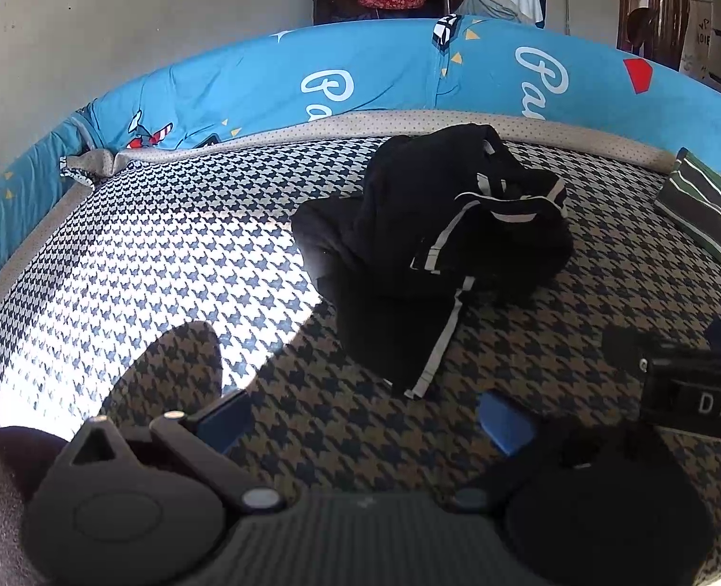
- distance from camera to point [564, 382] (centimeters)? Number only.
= 21.5
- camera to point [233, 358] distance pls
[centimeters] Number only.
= 26.2
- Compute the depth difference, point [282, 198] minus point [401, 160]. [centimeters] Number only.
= 11.2
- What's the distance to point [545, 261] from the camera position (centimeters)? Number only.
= 24.6
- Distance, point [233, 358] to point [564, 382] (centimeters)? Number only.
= 24.9
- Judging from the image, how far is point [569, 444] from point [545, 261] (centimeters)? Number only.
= 20.3
